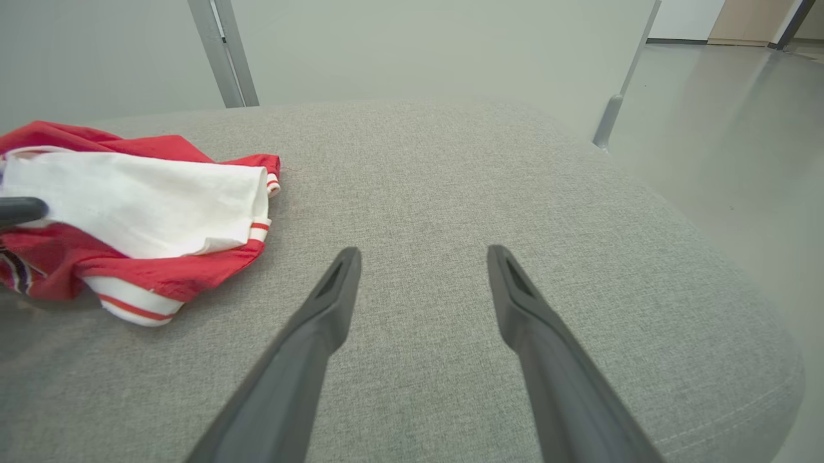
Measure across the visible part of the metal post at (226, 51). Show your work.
True size ≈ 7.7 cm
Edge pixels: (207, 57), (243, 47)
Size in the image = √((243 - 207)² + (57 - 47)²) = 37 px
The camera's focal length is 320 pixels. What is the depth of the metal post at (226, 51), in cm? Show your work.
Depth = focal length × true size / size in the image = 320 × 7.7 / 37 = 66.6 cm
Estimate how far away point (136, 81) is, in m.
0.640
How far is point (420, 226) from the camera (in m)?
0.242
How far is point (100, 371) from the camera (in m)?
0.160
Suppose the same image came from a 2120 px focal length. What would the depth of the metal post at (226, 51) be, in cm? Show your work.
Depth = focal length × true size / size in the image = 2120 × 7.7 / 37 = 441.2 cm
